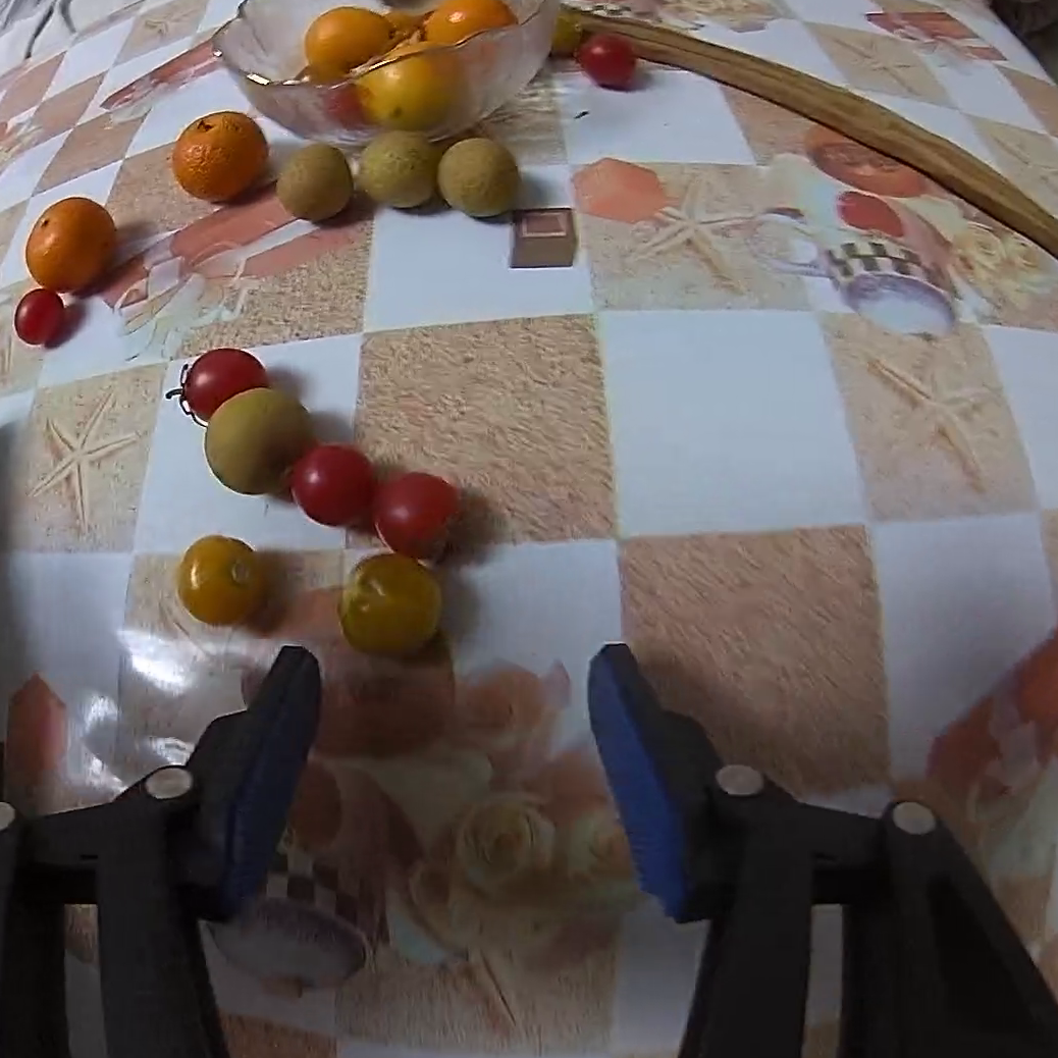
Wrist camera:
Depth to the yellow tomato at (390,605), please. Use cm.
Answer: 12.7 centimeters.
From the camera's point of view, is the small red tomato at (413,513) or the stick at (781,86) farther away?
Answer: The stick.
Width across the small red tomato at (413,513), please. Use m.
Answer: 0.018 meters.
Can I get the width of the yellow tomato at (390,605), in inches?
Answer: 0.8 inches.
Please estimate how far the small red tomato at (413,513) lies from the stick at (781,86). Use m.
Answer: 0.213 meters.
